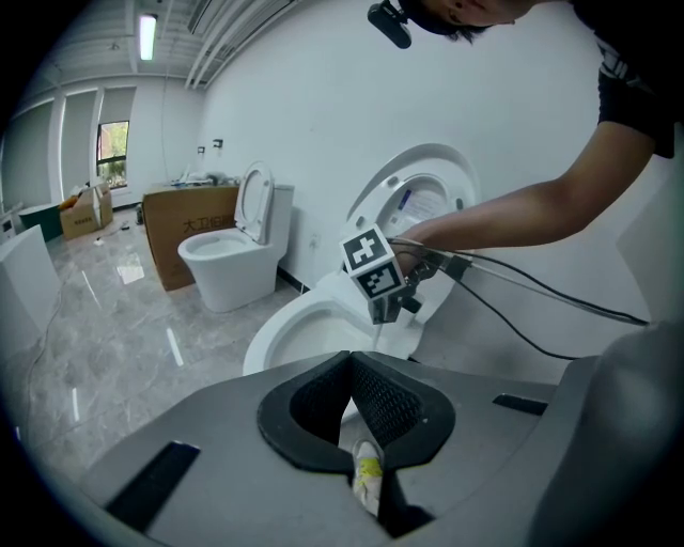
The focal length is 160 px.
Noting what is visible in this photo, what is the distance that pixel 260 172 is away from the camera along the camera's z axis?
0.72 meters

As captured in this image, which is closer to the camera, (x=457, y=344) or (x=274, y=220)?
(x=457, y=344)

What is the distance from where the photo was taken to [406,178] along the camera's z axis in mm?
488

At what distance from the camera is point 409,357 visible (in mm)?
805

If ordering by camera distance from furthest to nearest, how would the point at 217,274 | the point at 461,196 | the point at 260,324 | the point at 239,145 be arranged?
the point at 239,145, the point at 260,324, the point at 217,274, the point at 461,196

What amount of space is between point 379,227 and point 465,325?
574 mm

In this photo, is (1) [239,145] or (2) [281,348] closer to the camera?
(2) [281,348]

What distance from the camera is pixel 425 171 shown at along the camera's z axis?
46.7 cm

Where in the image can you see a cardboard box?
(187,230)

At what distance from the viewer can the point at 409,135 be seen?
0.51 m

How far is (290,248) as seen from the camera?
1099 millimetres

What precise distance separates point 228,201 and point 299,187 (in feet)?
1.71

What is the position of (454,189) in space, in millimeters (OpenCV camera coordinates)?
(343, -262, 422)

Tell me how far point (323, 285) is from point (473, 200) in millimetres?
592

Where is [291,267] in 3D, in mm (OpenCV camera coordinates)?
(-401, -35, 1149)

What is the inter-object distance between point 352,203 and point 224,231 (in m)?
0.83

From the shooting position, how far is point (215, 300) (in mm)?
763

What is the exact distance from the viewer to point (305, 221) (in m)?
0.95
